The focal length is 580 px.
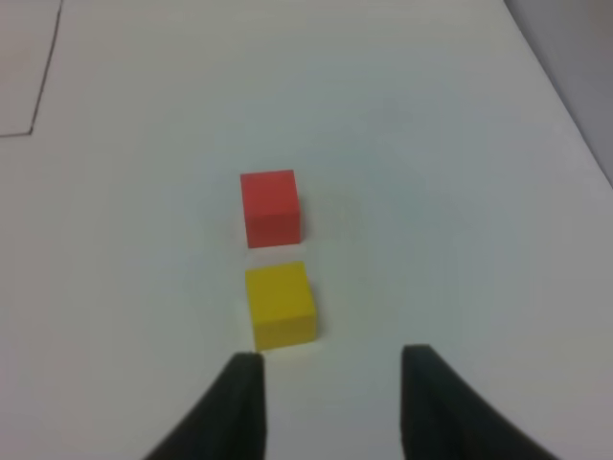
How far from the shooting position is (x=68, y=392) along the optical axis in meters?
0.364

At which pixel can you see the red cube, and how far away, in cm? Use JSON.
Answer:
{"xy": [272, 207], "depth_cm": 41.6}

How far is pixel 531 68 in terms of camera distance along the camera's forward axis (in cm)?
60.8

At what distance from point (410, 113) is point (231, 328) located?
27.8cm

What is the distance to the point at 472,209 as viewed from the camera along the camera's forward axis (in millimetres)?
481

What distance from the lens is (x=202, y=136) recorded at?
0.518 m

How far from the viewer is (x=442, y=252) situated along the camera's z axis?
45.2cm

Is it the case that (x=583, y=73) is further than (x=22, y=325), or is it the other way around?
(x=583, y=73)

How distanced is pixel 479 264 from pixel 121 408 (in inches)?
10.74

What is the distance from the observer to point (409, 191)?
0.491 m

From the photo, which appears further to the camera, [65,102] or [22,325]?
[65,102]

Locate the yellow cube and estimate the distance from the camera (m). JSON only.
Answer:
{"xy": [280, 305], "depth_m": 0.369}

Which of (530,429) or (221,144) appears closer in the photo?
(530,429)

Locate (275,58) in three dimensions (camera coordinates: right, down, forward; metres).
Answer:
(-0.034, -0.175, 0.596)

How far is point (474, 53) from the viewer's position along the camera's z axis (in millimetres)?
620

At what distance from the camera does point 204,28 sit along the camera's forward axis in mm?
621

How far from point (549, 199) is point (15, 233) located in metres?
0.423

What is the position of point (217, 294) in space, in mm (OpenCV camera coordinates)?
(-65, 46, 416)

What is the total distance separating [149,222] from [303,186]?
0.417ft
